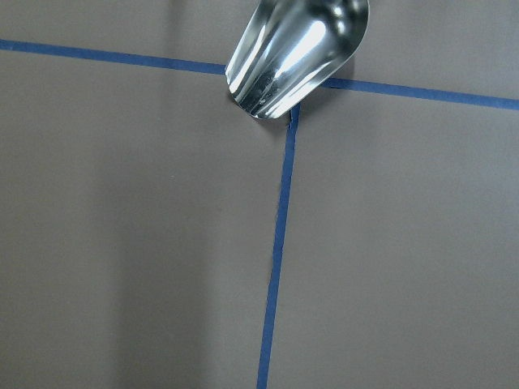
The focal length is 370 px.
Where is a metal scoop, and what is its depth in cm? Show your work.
Location: (294, 44)
Endpoints: (231, 59), (348, 59)
Apparent span = 348 - 231 = 117 px
Real span ~ 10.7 cm
Distance = focal length * real span / apparent span = 370 * 10.7 / 117 = 33.8 cm
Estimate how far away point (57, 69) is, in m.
0.370
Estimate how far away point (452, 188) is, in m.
0.371
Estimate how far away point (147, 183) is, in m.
0.371
